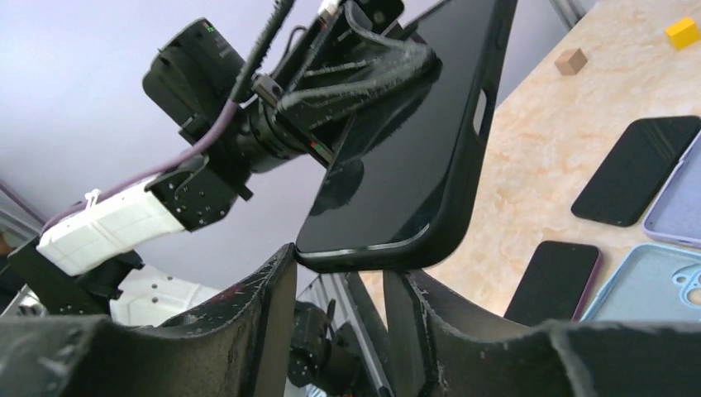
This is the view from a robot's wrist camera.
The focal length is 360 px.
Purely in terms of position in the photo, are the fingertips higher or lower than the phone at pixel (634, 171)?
Lower.
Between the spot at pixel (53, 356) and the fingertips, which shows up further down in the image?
The spot at pixel (53, 356).
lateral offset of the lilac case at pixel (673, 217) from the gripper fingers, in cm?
Right by 31.1 cm.
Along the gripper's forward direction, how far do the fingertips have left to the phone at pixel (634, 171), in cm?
19.5 cm.
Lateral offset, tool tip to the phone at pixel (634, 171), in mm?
Right by 318 mm.
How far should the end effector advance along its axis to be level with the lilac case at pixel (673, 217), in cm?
12.4 cm.
